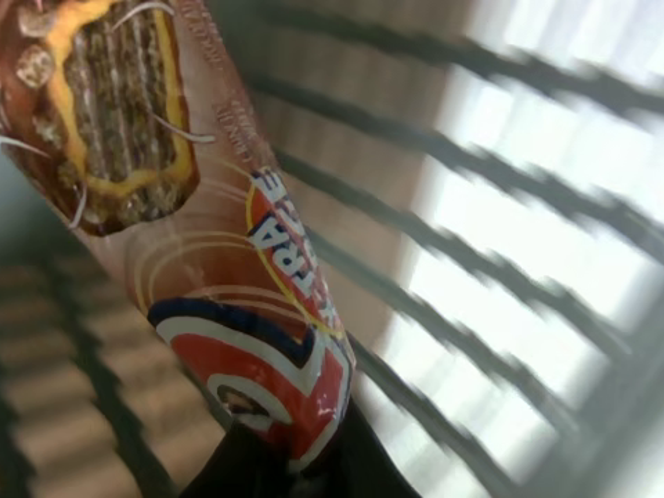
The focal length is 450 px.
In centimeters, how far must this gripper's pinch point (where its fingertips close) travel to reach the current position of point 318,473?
2.8

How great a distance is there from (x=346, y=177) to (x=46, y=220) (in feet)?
0.516

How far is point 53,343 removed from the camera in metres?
0.178

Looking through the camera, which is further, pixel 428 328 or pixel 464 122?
pixel 428 328

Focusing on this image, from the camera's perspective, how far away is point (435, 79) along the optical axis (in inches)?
7.07

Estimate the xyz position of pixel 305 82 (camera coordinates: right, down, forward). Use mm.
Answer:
(-13, -80, 215)

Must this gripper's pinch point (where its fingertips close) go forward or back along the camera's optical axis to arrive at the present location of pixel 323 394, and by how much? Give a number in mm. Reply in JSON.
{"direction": "back", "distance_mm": 27}

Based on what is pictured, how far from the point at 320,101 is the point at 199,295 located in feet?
0.554

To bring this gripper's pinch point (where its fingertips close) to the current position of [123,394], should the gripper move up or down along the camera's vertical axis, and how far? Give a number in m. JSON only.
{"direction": "down", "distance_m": 0.024}

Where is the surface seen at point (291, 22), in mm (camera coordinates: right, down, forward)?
(-20, -107, 211)

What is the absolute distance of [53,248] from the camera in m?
0.220

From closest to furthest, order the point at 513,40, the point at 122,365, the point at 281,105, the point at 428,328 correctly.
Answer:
the point at 513,40 → the point at 122,365 → the point at 428,328 → the point at 281,105

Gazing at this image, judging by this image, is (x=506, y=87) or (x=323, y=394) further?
(x=506, y=87)

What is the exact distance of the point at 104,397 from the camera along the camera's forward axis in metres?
0.168

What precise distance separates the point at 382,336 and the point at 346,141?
3.62 inches

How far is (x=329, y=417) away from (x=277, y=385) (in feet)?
0.033

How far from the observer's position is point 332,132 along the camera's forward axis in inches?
8.35

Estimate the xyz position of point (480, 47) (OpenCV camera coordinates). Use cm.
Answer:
(5.3, -7.3, 16.8)

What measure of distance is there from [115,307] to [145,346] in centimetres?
2.8

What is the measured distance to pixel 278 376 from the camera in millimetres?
65

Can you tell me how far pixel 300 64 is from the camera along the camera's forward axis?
0.214m

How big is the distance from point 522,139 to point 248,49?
14.0 centimetres

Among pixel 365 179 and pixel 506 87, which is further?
pixel 365 179

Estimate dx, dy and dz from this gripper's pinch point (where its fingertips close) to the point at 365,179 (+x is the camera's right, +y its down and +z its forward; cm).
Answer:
(2.4, -6.6, 11.2)

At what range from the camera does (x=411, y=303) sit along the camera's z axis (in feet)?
0.670

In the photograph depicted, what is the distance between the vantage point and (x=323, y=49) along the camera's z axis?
0.206 meters

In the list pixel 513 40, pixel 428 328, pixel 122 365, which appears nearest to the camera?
pixel 513 40
